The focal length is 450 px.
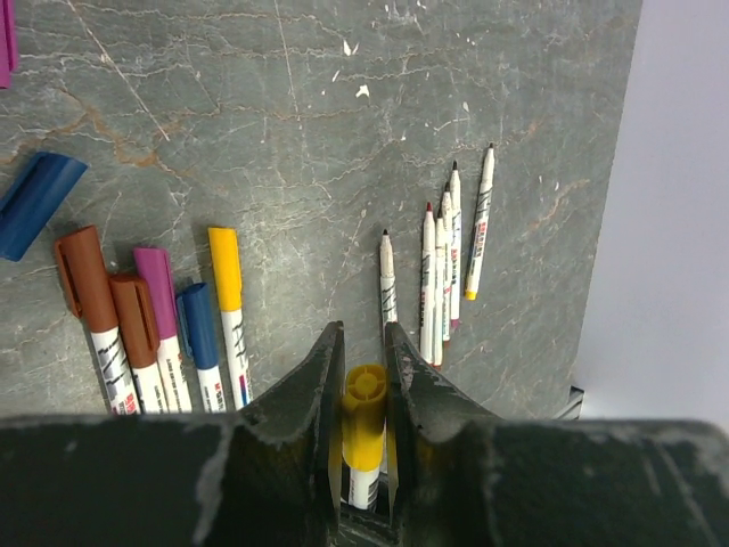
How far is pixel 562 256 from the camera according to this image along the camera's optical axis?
54.8 centimetres

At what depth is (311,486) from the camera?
56mm

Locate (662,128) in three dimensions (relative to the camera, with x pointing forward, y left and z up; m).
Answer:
(0.607, -0.402, 0.200)

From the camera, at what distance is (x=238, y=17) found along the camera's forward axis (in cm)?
20.0

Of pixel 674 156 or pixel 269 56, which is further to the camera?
pixel 674 156

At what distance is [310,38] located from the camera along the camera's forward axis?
23.0 cm

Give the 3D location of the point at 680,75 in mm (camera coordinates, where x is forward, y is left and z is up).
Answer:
(589, -414, 264)

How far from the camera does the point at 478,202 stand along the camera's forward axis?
375mm

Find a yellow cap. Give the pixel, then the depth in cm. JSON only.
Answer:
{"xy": [365, 410], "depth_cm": 11.8}

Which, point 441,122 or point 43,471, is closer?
point 43,471

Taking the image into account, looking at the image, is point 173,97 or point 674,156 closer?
point 173,97

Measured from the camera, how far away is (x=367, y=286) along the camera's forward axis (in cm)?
29.9

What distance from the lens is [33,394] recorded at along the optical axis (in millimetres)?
171

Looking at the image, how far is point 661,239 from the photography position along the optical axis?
0.62 meters

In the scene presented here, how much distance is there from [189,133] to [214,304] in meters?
0.08

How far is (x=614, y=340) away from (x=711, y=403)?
0.469ft

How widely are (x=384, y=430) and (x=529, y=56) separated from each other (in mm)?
384

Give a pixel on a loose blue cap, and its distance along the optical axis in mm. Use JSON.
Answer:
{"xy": [34, 205], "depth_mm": 152}

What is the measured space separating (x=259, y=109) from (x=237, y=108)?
1.2cm
